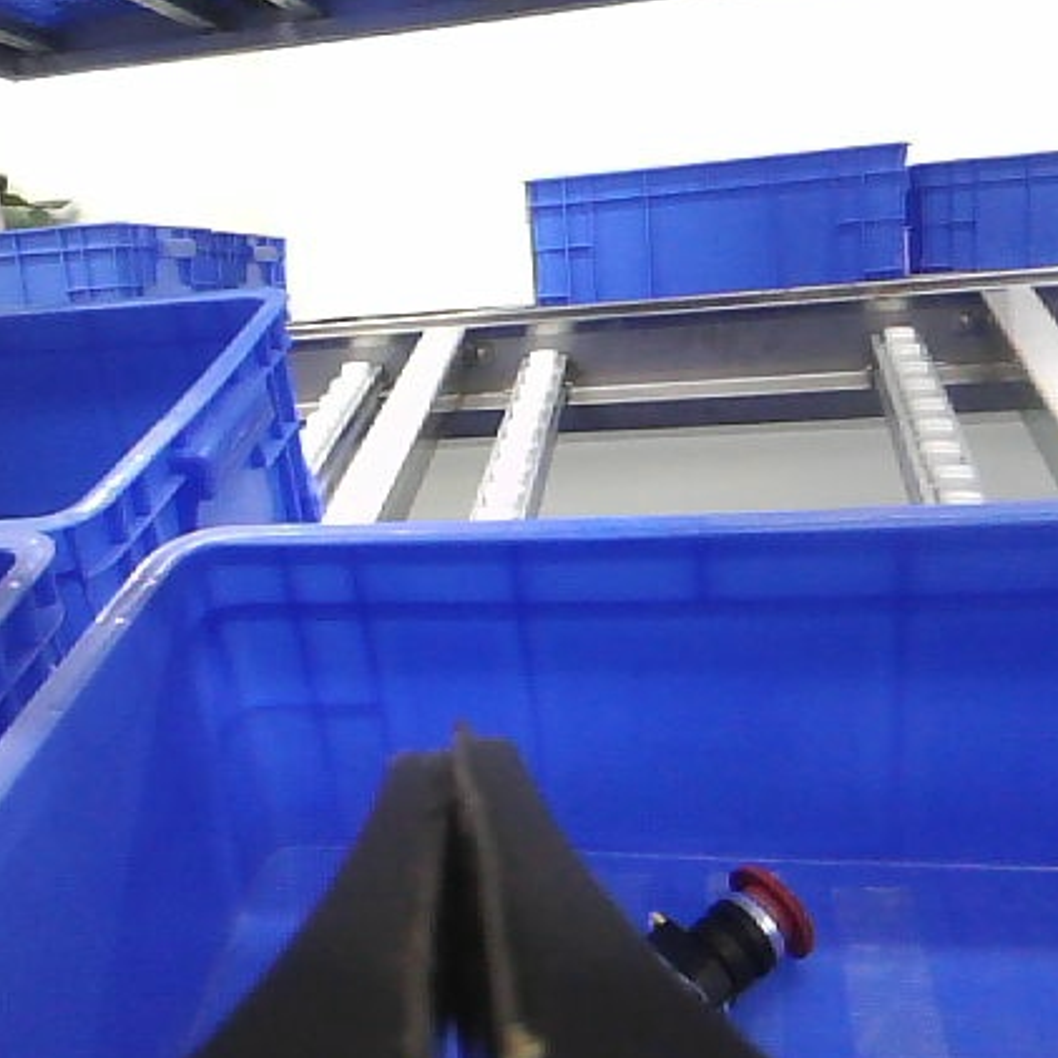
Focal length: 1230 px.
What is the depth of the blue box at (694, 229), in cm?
137.9
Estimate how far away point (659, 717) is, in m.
0.492
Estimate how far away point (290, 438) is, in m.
0.784
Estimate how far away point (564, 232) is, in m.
1.474
